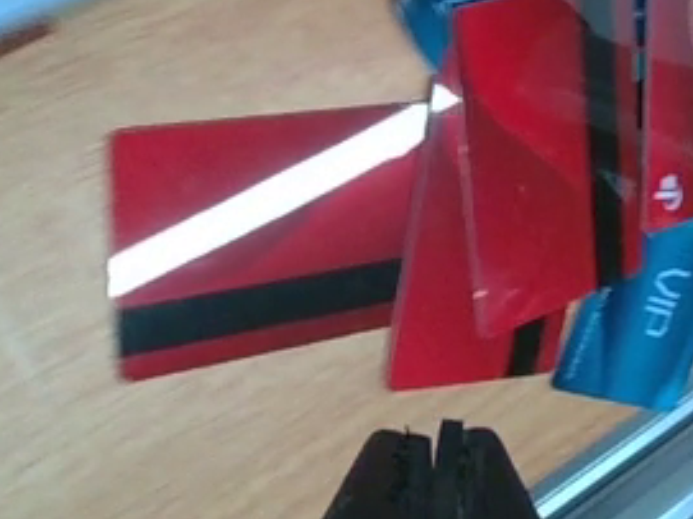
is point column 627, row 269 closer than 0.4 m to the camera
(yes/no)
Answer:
Yes.
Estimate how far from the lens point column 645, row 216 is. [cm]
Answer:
26.6 cm.
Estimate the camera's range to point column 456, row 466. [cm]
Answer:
I'd estimate 8.7 cm.
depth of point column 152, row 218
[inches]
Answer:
8.0 in or so.
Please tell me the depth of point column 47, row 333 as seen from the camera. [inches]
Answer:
It's roughly 8.0 in from the lens.
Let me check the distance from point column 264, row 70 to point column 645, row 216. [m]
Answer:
The distance is about 0.118 m.
